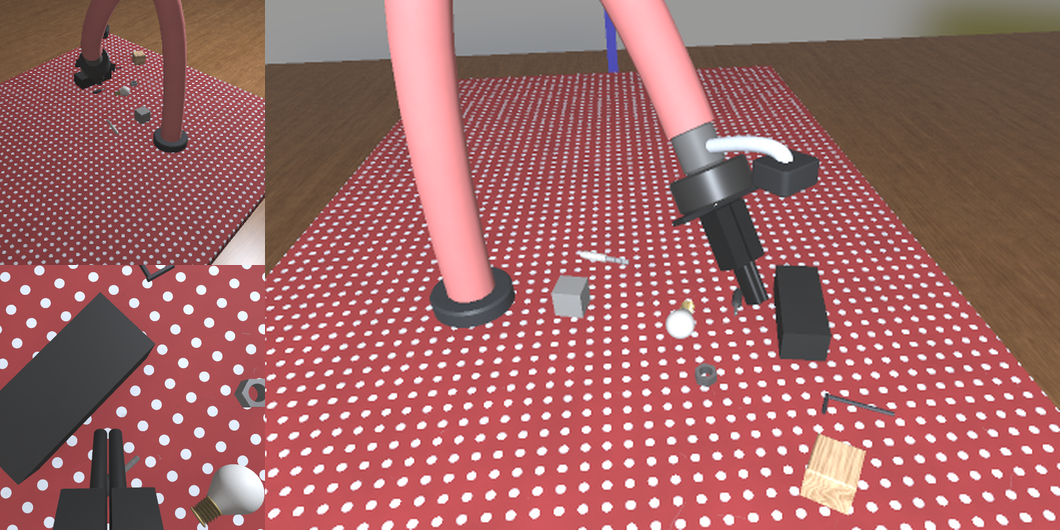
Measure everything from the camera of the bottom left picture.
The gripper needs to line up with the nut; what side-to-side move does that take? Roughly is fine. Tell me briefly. 0.11 metres to the right, roughly.
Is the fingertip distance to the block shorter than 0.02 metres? nope
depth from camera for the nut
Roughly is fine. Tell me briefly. The camera is 0.16 metres from the nut.
